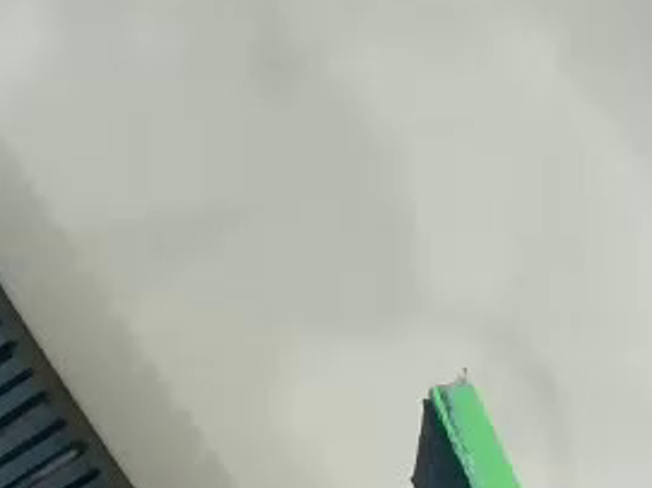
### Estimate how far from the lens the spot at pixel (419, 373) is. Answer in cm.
24.8 centimeters

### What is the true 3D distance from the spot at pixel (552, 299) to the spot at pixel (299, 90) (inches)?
3.8 inches

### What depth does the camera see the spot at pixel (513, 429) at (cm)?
24.9 centimeters

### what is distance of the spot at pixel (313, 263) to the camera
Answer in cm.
24.8 centimeters

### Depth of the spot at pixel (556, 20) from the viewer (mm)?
256 millimeters

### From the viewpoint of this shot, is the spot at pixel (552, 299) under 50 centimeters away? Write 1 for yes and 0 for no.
1

